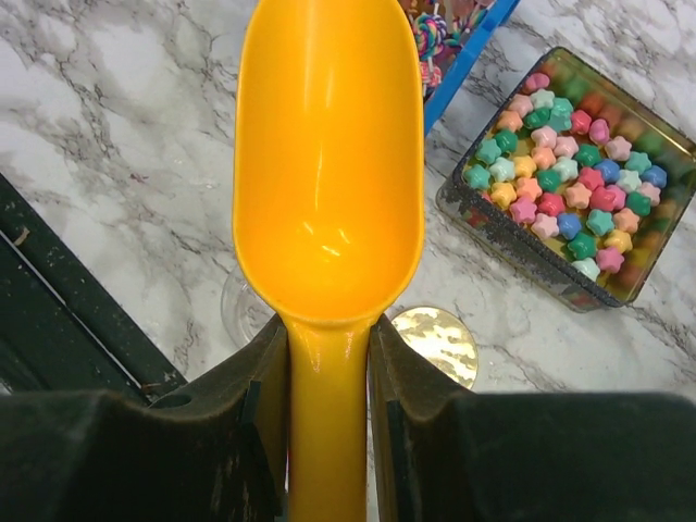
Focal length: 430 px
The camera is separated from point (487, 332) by thirty-six centimetres.
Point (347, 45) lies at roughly fourteen centimetres from the camera.
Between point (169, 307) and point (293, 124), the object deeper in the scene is point (169, 307).
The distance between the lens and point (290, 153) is fourteen centimetres.
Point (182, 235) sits thirty-five centimetres from the camera.
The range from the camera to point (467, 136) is forty centimetres.
